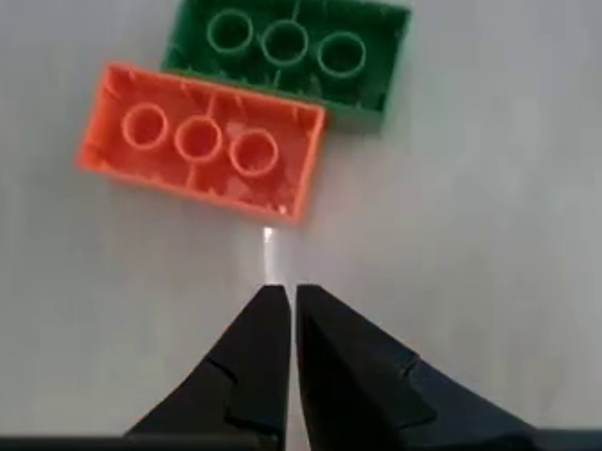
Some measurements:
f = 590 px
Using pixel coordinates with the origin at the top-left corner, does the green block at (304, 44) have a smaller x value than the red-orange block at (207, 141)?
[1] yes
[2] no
2
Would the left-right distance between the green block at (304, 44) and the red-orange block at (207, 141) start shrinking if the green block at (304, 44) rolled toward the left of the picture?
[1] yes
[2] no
1
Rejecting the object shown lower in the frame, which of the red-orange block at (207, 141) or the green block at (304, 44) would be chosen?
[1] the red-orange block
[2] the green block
2
